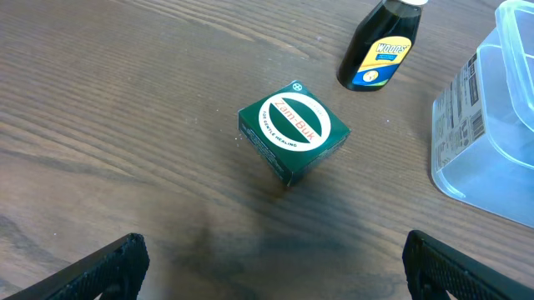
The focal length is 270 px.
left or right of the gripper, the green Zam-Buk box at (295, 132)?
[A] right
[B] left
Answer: [A]
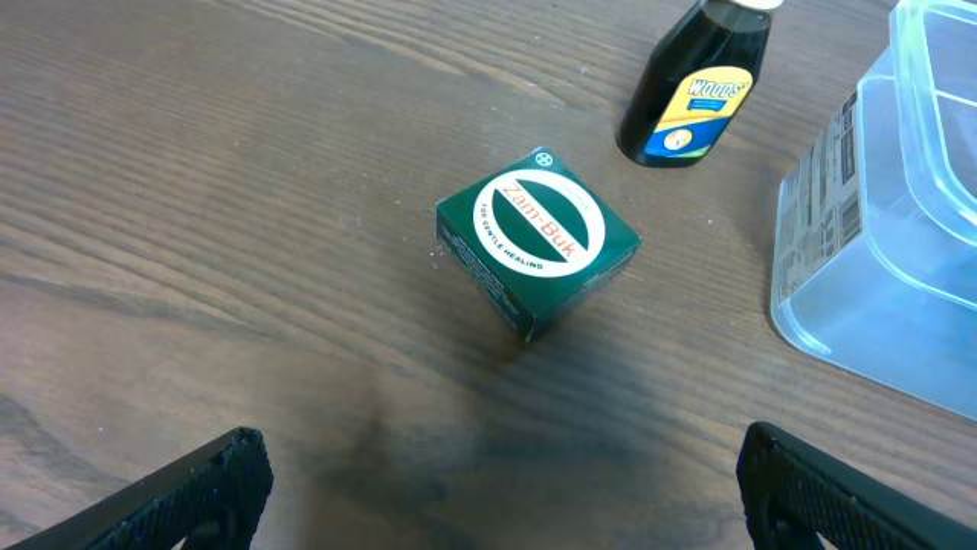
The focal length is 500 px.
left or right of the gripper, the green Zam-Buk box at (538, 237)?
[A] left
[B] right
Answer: [B]
